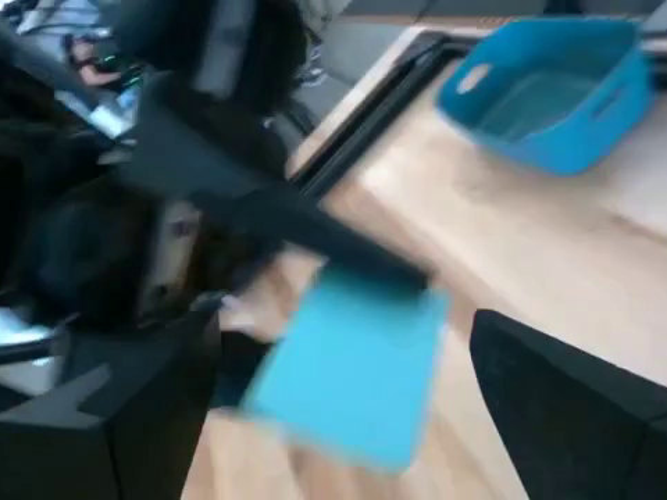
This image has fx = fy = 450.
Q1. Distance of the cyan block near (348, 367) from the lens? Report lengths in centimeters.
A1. 8.9 cm

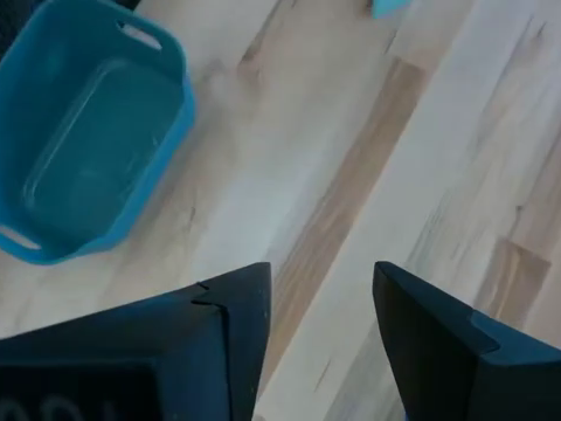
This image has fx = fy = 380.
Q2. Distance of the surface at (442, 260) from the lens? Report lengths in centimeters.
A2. 25.9 cm

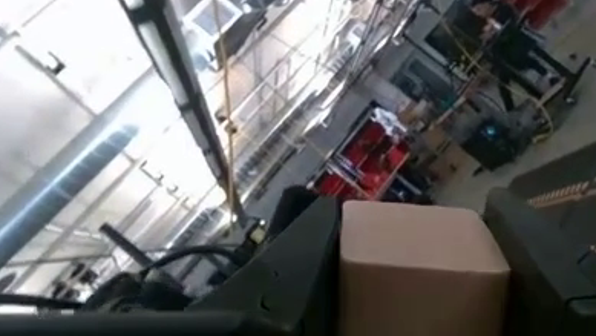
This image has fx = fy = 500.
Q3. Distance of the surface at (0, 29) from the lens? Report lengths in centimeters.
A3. 230.9 cm

